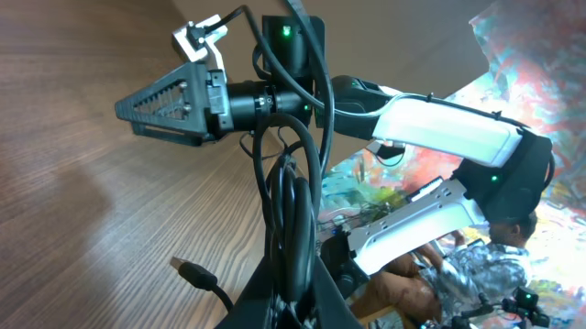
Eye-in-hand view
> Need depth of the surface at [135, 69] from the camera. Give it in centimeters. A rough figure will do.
Seen from the camera, the surface at [135, 69] lies at a depth of 53cm.
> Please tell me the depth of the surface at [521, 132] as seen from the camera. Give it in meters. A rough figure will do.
Seen from the camera, the surface at [521, 132] lies at a depth of 0.36m.
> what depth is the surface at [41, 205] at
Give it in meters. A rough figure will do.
The z-distance from the camera to the surface at [41, 205] is 0.29m.
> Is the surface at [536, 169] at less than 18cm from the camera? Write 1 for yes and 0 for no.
0
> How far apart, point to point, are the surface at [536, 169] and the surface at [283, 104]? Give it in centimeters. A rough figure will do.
The real-world distance between the surface at [536, 169] and the surface at [283, 104] is approximately 32cm.
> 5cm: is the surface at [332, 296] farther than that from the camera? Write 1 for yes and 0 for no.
1
